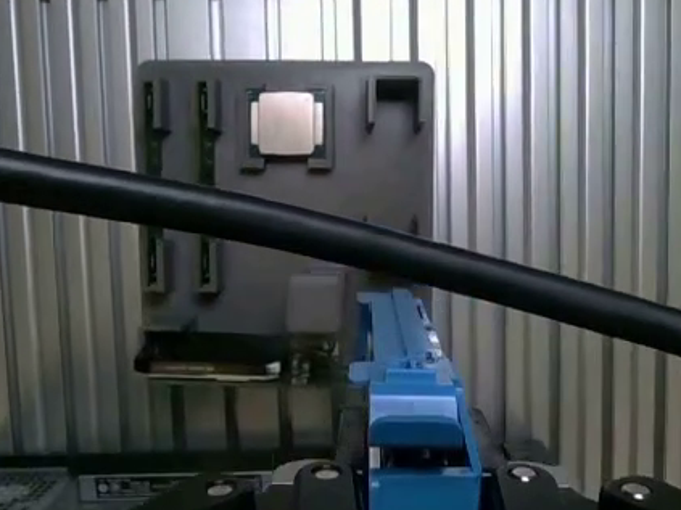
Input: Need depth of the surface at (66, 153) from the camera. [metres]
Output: 0.456
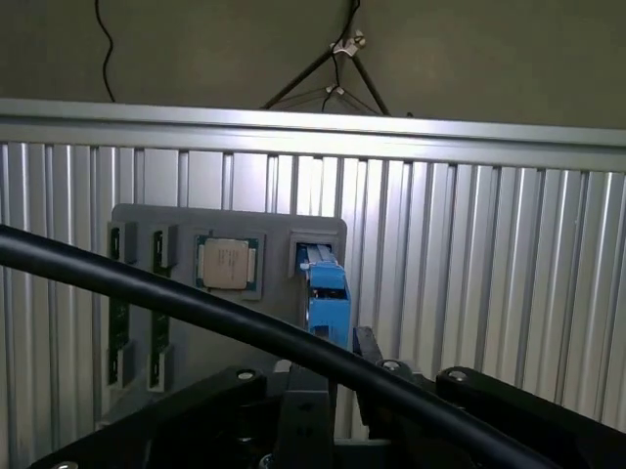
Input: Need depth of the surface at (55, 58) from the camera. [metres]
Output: 1.143
